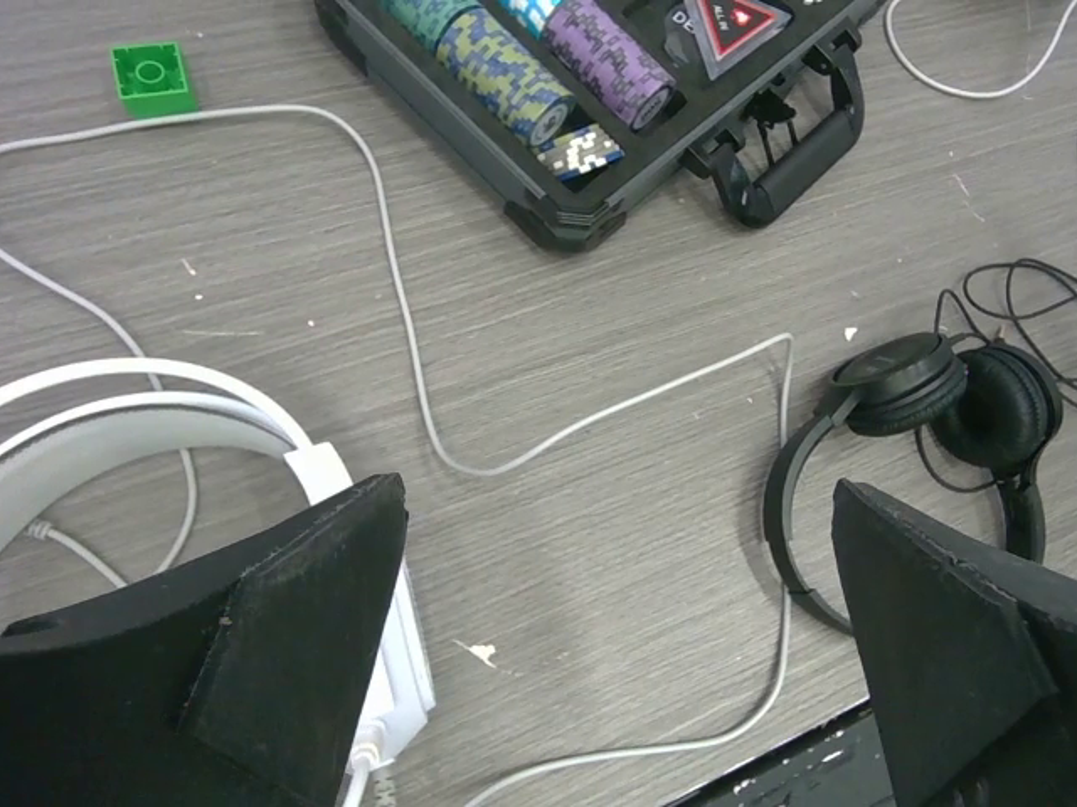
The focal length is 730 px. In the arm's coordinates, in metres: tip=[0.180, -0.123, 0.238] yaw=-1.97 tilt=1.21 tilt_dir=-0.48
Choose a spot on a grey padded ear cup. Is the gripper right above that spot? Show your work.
Grey padded ear cup: at (993, 429)
Spot straight below the gripper: (522, 588)
Gap right in the picture ~ 0.245 m
Gap up in the picture ~ 0.085 m
Picture right, in the arm's axes = (cos(yaw), sin(yaw)) = (cos(-1.97), sin(-1.97)) = (-0.389, -0.921)
Picture up, in the arm's axes = (-sin(yaw), cos(yaw)) = (0.921, -0.389)
Move = gap right * picture right + gap up * picture up = 0.245 * (-0.389, -0.921) + 0.085 * (0.921, -0.389) = (-0.017, -0.259) m
Goal = tip + move = (0.180, -0.123) + (-0.017, -0.259) = (0.163, -0.382) m
Distance to move = sqrt((-0.017)**2 + (-0.259)**2) = 0.260 m
Lined up (within 0.02 m)? 0.260 >= 0.02, so no
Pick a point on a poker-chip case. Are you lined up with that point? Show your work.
Poker-chip case: at (567, 210)
Spot straight below the gripper: (522, 588)
Gap right in the picture ~ 0.009 m
Gap up in the picture ~ 0.182 m
Picture right, in the arm's axes = (cos(yaw), sin(yaw)) = (cos(-1.97), sin(-1.97)) = (-0.389, -0.921)
Picture up, in the arm's axes = (-sin(yaw), cos(yaw)) = (0.921, -0.389)
Move = gap right * picture right + gap up * picture up = 0.009 * (-0.389, -0.921) + 0.182 * (0.921, -0.389) = (0.164, -0.079) m
Goal = tip + move = (0.180, -0.123) + (0.164, -0.079) = (0.344, -0.202) m
Distance to move = sqrt(0.164**2 + (-0.079)**2) = 0.182 m
Lined up (within 0.02 m)? 0.182 >= 0.02, so no
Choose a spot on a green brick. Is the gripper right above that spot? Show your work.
Green brick: at (150, 76)
Spot straight below the gripper: (522, 588)
Gap right in the picture ~ -0.209 m
Gap up in the picture ~ 0.255 m
Picture right, in the arm's axes = (cos(yaw), sin(yaw)) = (cos(-1.97), sin(-1.97)) = (-0.389, -0.921)
Picture up, in the arm's axes = (-sin(yaw), cos(yaw)) = (0.921, -0.389)
Move = gap right * picture right + gap up * picture up = -0.209 * (-0.389, -0.921) + 0.255 * (0.921, -0.389) = (0.316, 0.093) m
Goal = tip + move = (0.180, -0.123) + (0.316, 0.093) = (0.496, -0.030) m
Distance to move = sqrt(0.316**2 + 0.093**2) = 0.329 m
Lined up (within 0.02 m)? 0.329 >= 0.02, so no
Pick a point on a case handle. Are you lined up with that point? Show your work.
Case handle: at (756, 200)
Spot straight below the gripper: (522, 588)
Gap right in the picture ~ 0.122 m
Gap up in the picture ~ 0.222 m
Picture right, in the arm's axes = (cos(yaw), sin(yaw)) = (cos(-1.97), sin(-1.97)) = (-0.389, -0.921)
Picture up, in the arm's axes = (-sin(yaw), cos(yaw)) = (0.921, -0.389)
Move = gap right * picture right + gap up * picture up = 0.122 * (-0.389, -0.921) + 0.222 * (0.921, -0.389) = (0.157, -0.199) m
Goal = tip + move = (0.180, -0.123) + (0.157, -0.199) = (0.337, -0.322) m
Distance to move = sqrt(0.157**2 + (-0.199)**2) = 0.253 m
Lined up (within 0.02 m)? 0.253 >= 0.02, so no
